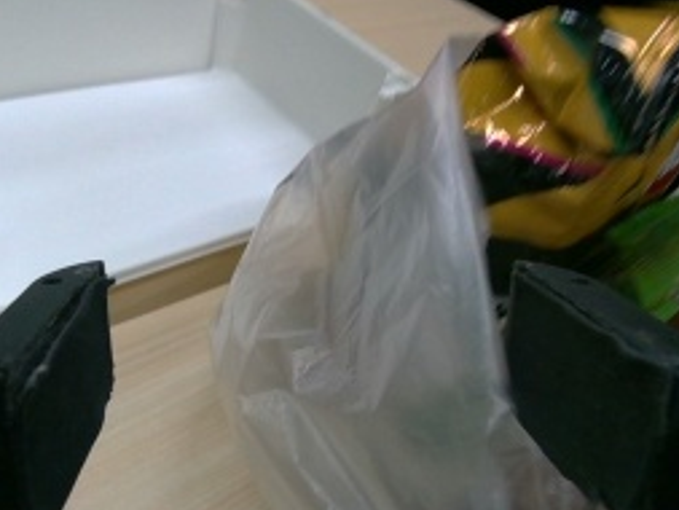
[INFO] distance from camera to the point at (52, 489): 7.5 centimetres
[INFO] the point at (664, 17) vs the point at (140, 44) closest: the point at (664, 17)
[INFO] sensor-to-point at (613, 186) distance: 14.9 centimetres
